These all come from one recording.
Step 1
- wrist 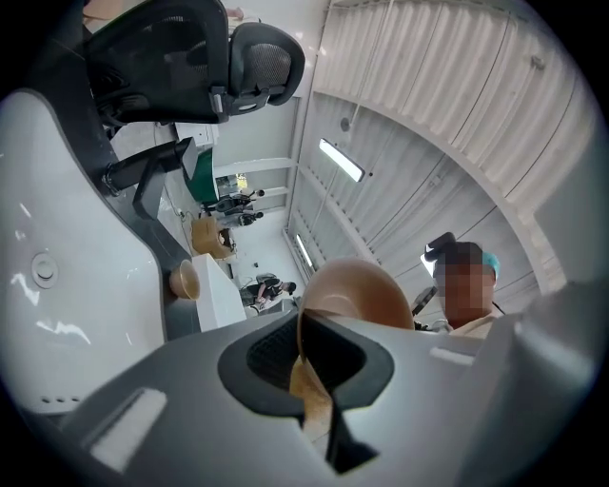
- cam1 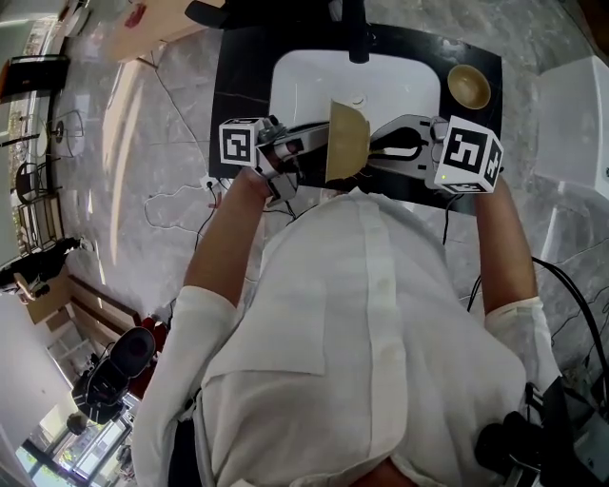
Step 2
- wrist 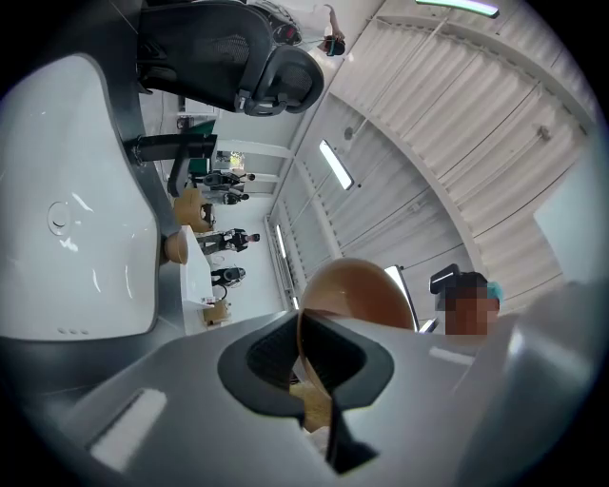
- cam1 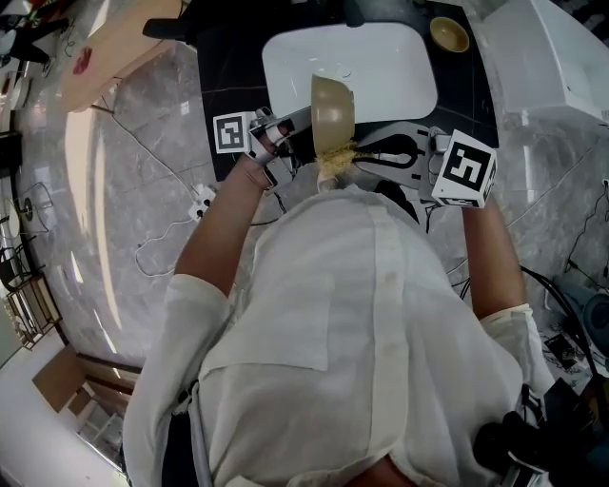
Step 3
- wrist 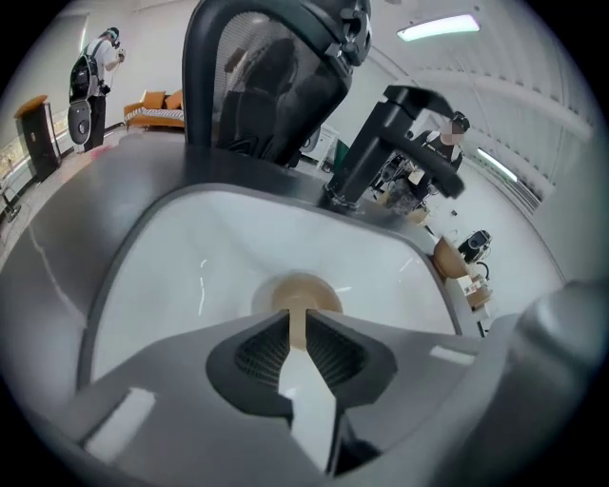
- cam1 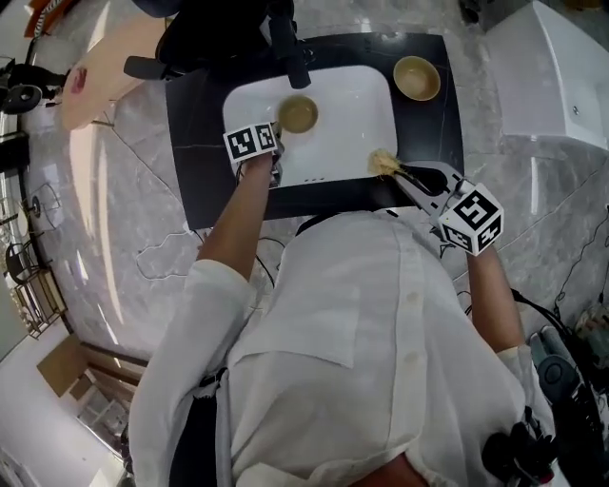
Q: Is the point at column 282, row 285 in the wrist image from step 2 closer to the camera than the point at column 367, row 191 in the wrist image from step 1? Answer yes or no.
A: No.
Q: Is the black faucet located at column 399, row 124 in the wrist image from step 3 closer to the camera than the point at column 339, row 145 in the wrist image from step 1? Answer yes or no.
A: Yes.
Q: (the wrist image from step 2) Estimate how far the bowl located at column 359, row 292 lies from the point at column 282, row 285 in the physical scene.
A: 4.3 m.
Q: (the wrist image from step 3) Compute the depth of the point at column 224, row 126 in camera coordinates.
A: 0.2 m.
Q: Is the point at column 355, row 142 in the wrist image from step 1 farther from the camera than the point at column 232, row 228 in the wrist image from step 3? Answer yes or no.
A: Yes.
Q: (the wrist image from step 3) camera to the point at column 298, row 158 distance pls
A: 2.0 m.
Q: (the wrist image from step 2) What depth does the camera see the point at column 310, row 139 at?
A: 3.1 m.
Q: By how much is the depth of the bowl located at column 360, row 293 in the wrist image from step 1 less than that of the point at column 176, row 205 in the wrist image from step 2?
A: 1.7 m.
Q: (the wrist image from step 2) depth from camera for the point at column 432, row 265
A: 1.3 m.
